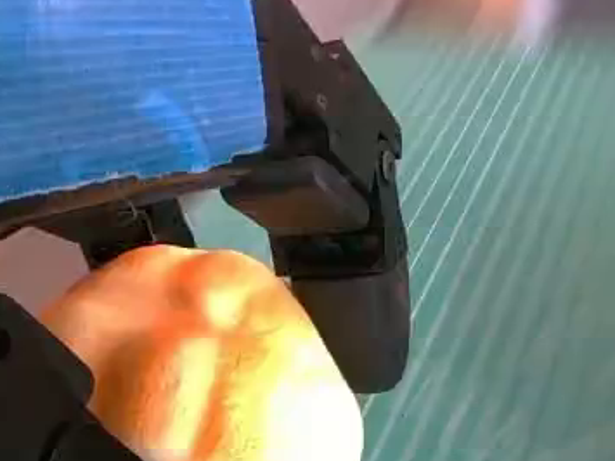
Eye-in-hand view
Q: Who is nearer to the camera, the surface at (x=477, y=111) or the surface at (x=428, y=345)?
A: The surface at (x=428, y=345).
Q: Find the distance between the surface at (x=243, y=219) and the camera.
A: 346 millimeters.
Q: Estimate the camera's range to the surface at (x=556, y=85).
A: 410 millimeters.
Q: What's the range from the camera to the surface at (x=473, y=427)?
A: 235 millimeters.
